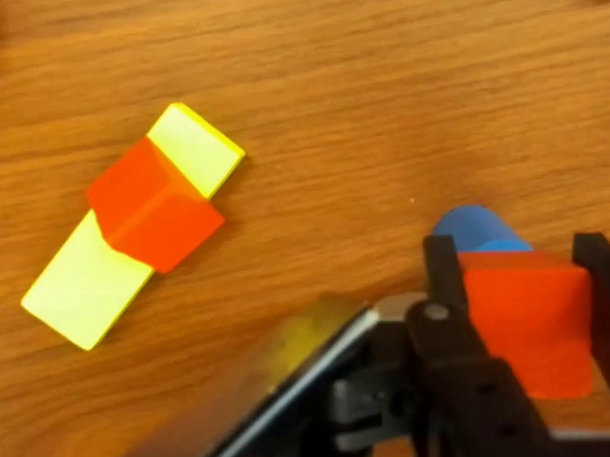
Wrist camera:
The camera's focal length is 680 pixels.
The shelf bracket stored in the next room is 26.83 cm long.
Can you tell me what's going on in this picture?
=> A black gripper holds a red-orange block near a blue object on a wood-grain surface, with a yellow block and another red-orange block lying to the left.
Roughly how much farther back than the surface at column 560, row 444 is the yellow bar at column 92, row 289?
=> 0.163 m
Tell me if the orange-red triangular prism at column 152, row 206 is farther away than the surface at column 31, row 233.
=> no
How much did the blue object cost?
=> The photo doesn't show what it cost, so I can't tell.
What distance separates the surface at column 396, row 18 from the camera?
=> 0.234 m
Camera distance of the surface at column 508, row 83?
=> 0.234 m
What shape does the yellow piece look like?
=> A long rectangular block
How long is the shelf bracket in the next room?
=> 26.83 cm
